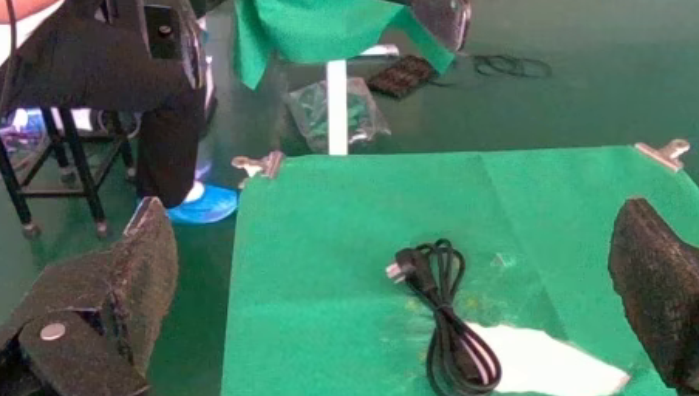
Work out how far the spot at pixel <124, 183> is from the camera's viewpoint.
roughly 2.07 metres
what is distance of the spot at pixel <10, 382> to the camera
roughly 0.10 metres
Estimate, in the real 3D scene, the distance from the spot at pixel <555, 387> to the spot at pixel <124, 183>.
roughly 1.71 metres
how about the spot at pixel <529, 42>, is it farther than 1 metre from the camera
yes
